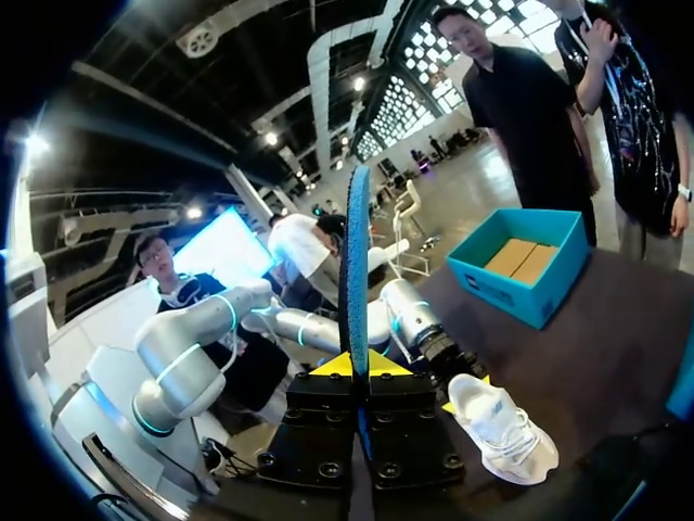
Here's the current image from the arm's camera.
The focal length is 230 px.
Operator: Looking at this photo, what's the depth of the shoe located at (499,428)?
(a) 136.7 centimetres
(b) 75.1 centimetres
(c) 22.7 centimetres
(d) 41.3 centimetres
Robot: (c)
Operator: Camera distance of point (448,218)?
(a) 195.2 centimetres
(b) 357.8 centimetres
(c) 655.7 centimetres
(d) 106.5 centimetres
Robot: (b)
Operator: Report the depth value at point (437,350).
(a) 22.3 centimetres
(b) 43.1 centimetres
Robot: (b)
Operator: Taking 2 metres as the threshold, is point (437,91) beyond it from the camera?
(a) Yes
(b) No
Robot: (a)
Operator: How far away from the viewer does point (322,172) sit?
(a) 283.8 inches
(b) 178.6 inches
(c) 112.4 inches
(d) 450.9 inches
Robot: (a)
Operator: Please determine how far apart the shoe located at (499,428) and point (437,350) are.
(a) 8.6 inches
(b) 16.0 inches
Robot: (a)
